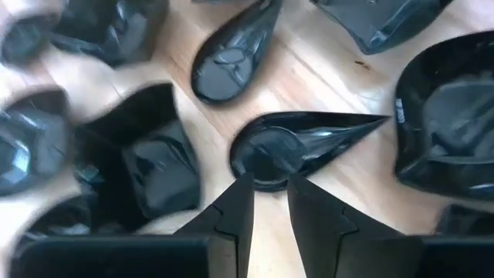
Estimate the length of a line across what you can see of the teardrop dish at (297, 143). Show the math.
Actual span: about 3.9 cm
Edge pixels: (291, 112), (321, 166)
Apparent span = sqrt((321 - 291)^2 + (166 - 112)^2) = 62 px
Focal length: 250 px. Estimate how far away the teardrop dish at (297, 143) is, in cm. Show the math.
Distance from the camera = focal length * actual span / apparent span = 250 * 3.9 / 62 = 15.7 cm
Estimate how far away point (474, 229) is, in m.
0.108
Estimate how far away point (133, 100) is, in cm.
16.6
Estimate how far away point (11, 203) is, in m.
0.215
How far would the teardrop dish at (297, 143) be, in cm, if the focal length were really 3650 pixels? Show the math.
Distance from the camera = focal length * actual span / apparent span = 3650 * 3.9 / 62 = 229.6 cm
